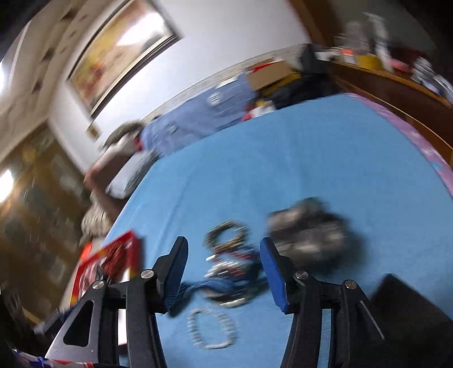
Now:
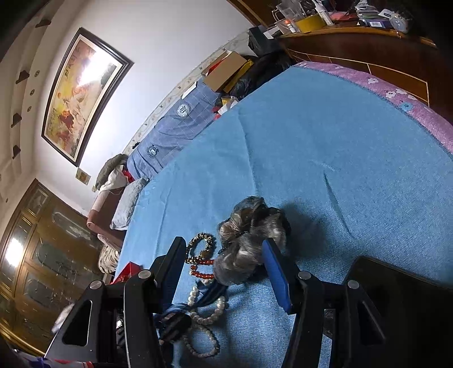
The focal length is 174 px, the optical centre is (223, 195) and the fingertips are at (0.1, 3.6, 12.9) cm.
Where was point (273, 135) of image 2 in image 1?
[319, 152]
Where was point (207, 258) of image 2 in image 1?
[234, 247]
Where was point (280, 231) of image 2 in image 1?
[337, 237]
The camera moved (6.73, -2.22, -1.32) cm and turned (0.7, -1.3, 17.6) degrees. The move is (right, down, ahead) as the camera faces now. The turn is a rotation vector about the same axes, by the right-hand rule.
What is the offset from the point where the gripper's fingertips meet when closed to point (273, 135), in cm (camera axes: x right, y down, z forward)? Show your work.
In image 1: (319, 152)
Lens distortion: too large to triangulate
Estimated depth ≈ 30.5 cm
Right of the camera ≈ 9.5 cm
Down from the camera ≈ -11.4 cm
Offset = (right, down, depth) - fingertips = (9.5, -11.4, 30.5) - (0.1, 3.6, 12.9) = (9.4, -15.0, 17.6) cm
Between the fingers? no
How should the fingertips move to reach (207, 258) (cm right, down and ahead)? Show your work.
In image 1: (234, 247)
Lens distortion: small
Corrected for the turn = (234, 247) rotated by (-0.7, 1.3, -17.6) degrees = (254, 243)
Parallax in x = 254 - 207 = 47 px
Pixels from centre = 254 - 223 = 31 px
Depth = (focal length × move right - pixels from centre × move ahead) / parallax = (174 × 6.73 - 31 × (-1.32)) / 47 = (1171.02 - (-40.92)) / 47 = 1211.94 / 47 = 25.8 cm
Right of the camera ≈ -2.5 cm
Down from the camera ≈ 9.7 cm
Offset = (right, down, depth) - fingertips = (-2.5, 9.7, 25.8) - (0.1, 3.6, 12.9) = (-2.6, 6.1, 12.9) cm
Between the fingers? no
